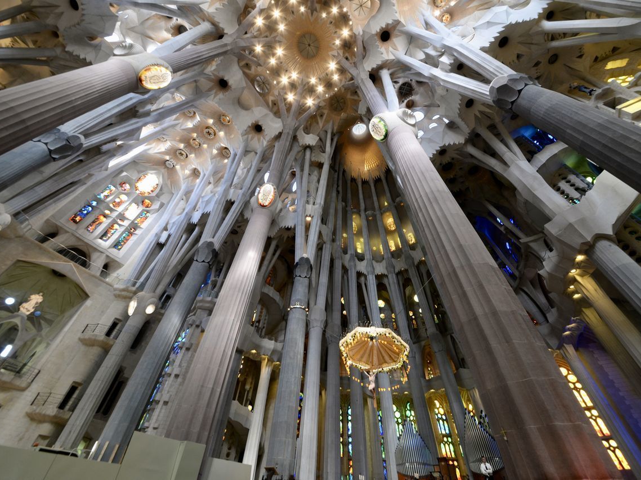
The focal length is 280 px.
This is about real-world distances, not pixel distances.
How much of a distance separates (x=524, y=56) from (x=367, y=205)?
11928mm

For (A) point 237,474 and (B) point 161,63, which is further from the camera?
(B) point 161,63

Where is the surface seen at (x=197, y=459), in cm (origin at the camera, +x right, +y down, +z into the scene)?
(-147, 264, 338)

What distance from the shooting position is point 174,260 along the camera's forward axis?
13.4 meters

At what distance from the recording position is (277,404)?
8.88 m

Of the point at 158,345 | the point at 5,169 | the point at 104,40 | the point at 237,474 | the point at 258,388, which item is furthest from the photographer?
the point at 258,388

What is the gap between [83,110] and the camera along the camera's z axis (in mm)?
5584

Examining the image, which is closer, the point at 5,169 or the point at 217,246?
the point at 5,169

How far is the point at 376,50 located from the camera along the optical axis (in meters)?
11.3

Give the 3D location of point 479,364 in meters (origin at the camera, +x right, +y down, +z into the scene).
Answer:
(2.13, 1.67, 3.78)

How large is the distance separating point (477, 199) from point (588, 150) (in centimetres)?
1053

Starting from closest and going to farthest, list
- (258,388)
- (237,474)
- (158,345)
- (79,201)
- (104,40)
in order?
(237,474), (104,40), (158,345), (258,388), (79,201)

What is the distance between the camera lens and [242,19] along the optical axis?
1151 cm

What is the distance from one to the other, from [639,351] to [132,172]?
24.5m

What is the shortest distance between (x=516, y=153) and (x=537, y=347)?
9228 mm

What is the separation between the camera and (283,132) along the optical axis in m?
13.3

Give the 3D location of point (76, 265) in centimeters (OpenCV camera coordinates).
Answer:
(-1185, 125, 1365)

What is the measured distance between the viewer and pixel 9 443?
10.4 metres

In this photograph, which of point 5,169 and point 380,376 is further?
point 380,376

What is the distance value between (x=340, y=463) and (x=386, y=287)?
29.8 ft

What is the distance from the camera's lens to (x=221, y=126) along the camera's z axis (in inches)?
577

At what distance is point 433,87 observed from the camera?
11352 mm

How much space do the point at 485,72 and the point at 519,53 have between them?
459 centimetres
